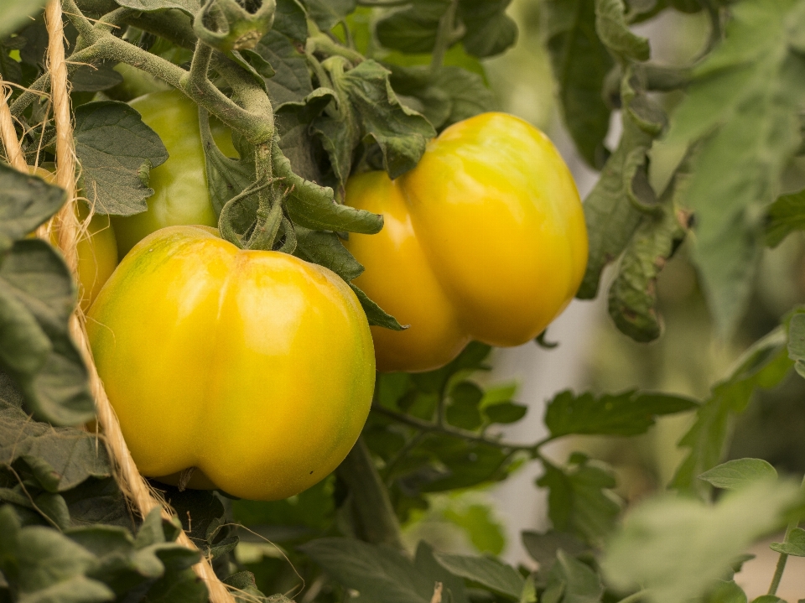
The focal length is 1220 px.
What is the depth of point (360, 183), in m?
0.395
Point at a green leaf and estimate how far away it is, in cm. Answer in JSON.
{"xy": [620, 192], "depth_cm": 44.7}
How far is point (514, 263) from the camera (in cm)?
38.0
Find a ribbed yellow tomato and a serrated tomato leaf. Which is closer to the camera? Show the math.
Ribbed yellow tomato: pixel (233, 362), depth ~ 32.4 cm
Serrated tomato leaf: pixel (610, 412), depth ~ 46.4 cm
Depths: 32.4 < 46.4
Closer to the camera: ribbed yellow tomato
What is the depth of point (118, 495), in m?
0.325
